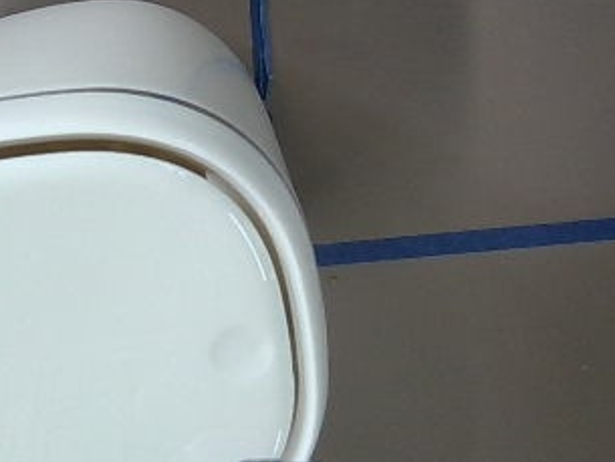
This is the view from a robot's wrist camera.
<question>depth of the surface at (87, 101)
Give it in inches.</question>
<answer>7.6 inches</answer>
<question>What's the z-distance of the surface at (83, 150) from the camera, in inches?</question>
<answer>7.6 inches</answer>
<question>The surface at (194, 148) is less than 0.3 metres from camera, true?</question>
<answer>yes</answer>
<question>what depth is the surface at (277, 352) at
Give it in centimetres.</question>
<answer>22.1 centimetres</answer>
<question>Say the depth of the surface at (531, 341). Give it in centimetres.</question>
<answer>39.9 centimetres</answer>
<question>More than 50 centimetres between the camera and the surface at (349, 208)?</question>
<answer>no</answer>
